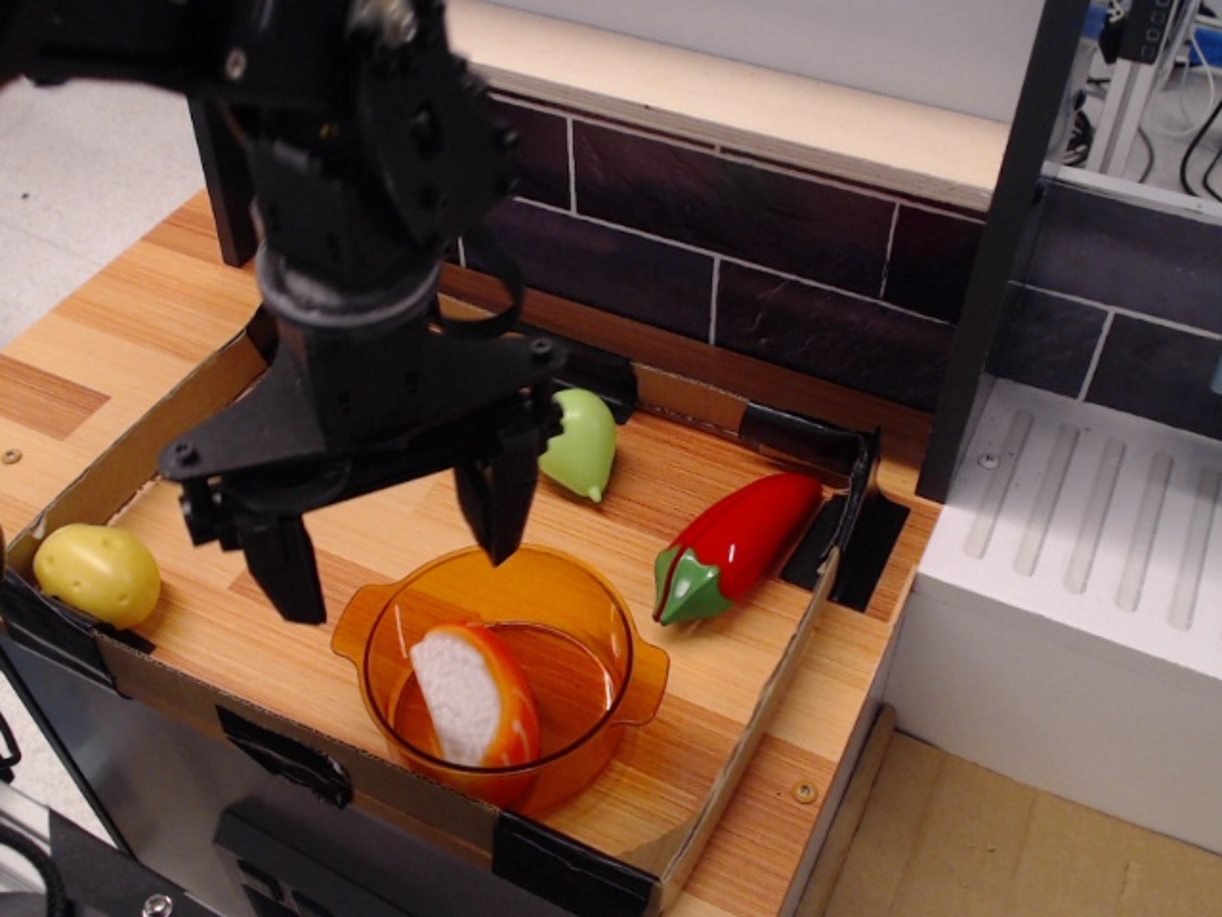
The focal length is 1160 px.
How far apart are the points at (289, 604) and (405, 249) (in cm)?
11.1
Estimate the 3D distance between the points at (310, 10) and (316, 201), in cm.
4.7
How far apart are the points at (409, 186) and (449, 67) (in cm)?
2.3
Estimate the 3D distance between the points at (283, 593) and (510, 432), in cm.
7.2
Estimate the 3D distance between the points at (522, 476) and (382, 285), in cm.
8.2
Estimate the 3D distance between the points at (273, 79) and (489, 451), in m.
0.13
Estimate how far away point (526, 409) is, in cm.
30.4
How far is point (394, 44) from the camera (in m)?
0.20
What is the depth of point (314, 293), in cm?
24.4
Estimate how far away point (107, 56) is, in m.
0.17
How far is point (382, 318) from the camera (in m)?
0.24
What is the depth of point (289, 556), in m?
0.29
